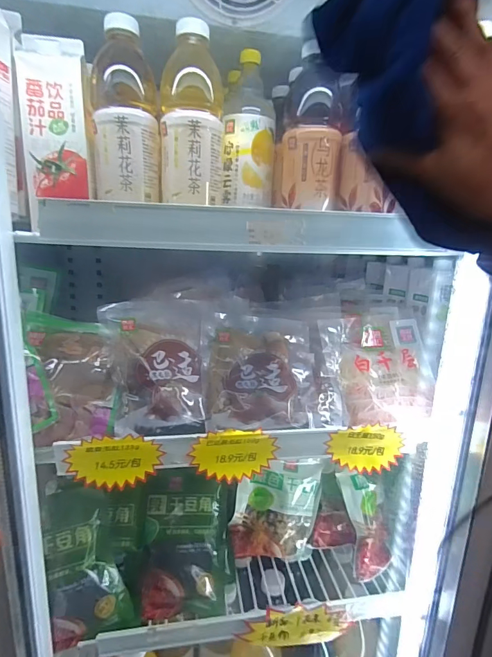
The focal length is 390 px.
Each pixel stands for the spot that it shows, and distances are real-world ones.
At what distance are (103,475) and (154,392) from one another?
0.323 ft

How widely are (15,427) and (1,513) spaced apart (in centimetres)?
7.0

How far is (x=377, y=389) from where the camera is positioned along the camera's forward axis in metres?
0.491

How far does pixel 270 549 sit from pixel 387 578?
7.08 inches

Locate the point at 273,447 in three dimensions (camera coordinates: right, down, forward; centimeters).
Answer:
(3.1, 13.3, 43.0)

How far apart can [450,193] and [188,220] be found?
0.217 meters

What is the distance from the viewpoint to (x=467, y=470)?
418 millimetres

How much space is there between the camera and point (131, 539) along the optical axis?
52.5 centimetres

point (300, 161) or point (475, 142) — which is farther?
point (300, 161)

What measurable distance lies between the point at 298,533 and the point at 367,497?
11.9 cm

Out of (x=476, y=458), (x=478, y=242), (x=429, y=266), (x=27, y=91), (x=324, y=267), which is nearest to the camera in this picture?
(x=478, y=242)

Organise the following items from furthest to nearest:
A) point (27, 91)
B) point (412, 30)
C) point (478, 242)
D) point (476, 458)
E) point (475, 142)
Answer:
point (27, 91)
point (476, 458)
point (478, 242)
point (475, 142)
point (412, 30)

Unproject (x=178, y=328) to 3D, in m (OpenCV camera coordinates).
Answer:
(-0.086, 0.000, 0.490)

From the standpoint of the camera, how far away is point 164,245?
14.39 inches

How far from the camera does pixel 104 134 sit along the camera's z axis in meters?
0.455

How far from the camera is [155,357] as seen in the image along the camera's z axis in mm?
449

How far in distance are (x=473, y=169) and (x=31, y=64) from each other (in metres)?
0.477

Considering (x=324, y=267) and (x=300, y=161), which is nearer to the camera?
(x=300, y=161)

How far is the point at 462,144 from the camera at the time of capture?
0.260 metres

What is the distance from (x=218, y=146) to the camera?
0.485m

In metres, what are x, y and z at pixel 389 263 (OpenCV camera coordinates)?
(0.251, -0.113, 0.676)

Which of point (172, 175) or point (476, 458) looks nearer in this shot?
point (476, 458)

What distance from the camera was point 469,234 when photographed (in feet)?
0.942
